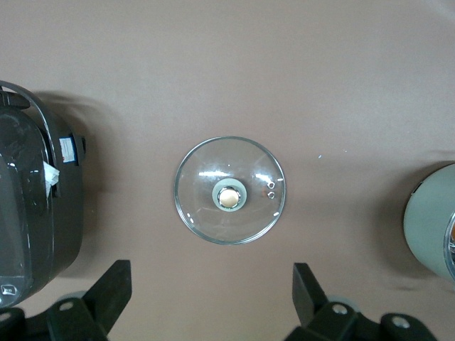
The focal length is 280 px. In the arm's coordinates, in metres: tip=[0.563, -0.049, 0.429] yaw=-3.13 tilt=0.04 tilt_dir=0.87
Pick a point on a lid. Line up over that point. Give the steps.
Lid: pixel (229, 190)
Spot straight below the gripper: (230, 179)
Gap right in the picture: about 0.000 m
Gap up in the picture: about -0.017 m
Picture right, in the arm's axes = (cos(yaw), sin(yaw)) = (cos(-3.13), sin(-3.13)) = (-1.000, -0.012)
Picture up, in the arm's axes = (-sin(yaw), cos(yaw)) = (0.012, -1.000)
Move = gap right * picture right + gap up * picture up = 0.000 * (-1.000, -0.012) + (-0.017) * (0.012, -1.000) = (0.000, 0.017) m
Goal = tip + move = (0.563, -0.049) + (0.000, 0.017) = (0.563, -0.032) m
Distance to move = sqrt(0.000^2 + 0.017^2) = 0.017 m
Lined up before the move (within 0.02 m)? 0.017 < 0.02, so yes
